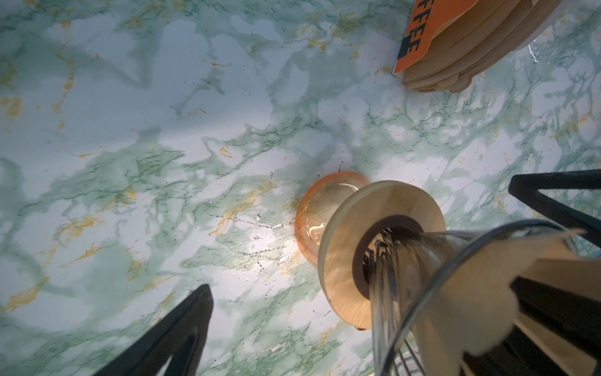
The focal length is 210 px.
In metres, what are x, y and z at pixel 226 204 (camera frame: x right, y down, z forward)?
(-0.085, 0.028, 0.205)

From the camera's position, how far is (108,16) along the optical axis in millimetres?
159

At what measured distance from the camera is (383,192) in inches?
5.31

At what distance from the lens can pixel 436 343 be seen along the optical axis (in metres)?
0.074

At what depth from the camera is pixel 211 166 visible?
19.6cm

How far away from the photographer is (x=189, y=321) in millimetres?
79

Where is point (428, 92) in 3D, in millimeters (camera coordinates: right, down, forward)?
(136, -90, 250)

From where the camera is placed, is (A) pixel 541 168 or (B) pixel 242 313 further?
(A) pixel 541 168

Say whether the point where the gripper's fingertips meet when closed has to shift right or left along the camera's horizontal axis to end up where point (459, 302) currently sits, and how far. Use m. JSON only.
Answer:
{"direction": "right", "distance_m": 0.049}

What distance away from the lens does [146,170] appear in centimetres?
18.1

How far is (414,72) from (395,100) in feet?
0.103

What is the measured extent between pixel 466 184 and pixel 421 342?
0.274 metres

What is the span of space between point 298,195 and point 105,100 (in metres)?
0.177

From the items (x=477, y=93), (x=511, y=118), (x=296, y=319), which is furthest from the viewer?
(x=511, y=118)

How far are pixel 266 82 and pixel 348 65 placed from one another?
0.086 metres

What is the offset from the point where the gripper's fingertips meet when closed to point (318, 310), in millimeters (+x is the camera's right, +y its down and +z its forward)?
(7, 102, 159)

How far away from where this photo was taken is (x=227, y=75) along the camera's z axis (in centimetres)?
18.8

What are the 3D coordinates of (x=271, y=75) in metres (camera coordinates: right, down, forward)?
(-0.040, -0.087, 0.198)

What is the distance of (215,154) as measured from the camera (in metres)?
0.195

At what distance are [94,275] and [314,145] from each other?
0.736ft

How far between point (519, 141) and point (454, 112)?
13.3 cm

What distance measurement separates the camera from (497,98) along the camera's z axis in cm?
28.2

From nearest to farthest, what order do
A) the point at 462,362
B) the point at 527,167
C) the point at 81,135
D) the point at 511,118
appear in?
the point at 462,362
the point at 81,135
the point at 511,118
the point at 527,167

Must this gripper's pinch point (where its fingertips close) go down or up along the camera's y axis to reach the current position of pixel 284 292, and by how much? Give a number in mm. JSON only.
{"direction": "down", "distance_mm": 73}

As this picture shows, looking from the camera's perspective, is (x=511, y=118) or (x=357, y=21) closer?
(x=357, y=21)

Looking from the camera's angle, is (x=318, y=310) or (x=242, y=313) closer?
(x=242, y=313)

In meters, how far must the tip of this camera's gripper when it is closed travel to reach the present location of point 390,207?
0.074
